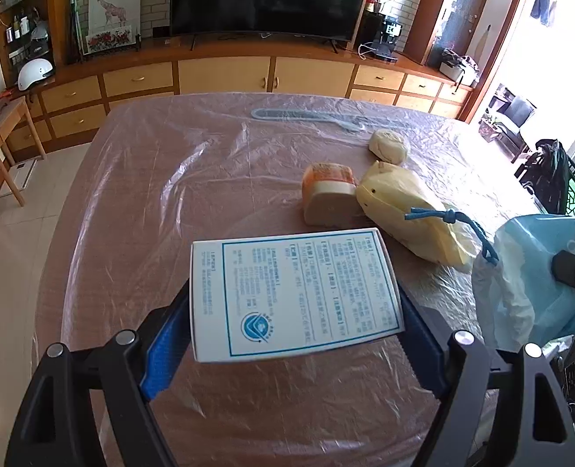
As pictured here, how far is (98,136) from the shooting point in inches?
10.66

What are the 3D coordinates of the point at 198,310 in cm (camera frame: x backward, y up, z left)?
(-8.4, -2.6, 3.0)

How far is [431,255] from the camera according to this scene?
0.218m

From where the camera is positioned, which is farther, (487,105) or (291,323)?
(487,105)

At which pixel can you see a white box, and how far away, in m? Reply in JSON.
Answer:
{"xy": [296, 294], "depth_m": 0.092}

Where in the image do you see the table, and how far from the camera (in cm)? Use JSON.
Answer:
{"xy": [208, 192], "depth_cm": 24.2}

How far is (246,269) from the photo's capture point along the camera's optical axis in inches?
3.67

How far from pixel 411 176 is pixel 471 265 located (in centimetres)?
9.7

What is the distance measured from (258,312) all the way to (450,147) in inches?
17.55

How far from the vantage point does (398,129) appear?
0.376 meters

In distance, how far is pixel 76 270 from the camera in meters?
0.173

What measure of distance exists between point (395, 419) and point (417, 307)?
12.9 centimetres

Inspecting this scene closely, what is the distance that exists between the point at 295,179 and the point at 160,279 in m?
0.161

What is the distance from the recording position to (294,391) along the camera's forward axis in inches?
6.19

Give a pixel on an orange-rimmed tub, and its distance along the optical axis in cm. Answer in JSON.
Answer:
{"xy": [329, 192], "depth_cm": 20.6}

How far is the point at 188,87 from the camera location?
1364mm

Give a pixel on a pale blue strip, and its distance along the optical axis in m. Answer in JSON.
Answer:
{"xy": [296, 115], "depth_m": 0.346}

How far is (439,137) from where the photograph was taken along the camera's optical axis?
1.291 ft

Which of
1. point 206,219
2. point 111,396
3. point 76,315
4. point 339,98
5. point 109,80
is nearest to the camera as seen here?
point 111,396

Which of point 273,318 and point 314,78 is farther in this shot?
point 314,78

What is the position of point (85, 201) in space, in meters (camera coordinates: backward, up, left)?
(-0.212, 0.027, 0.200)

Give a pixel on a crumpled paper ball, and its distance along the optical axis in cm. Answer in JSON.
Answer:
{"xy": [388, 146], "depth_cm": 29.9}

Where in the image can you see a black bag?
[554,175]
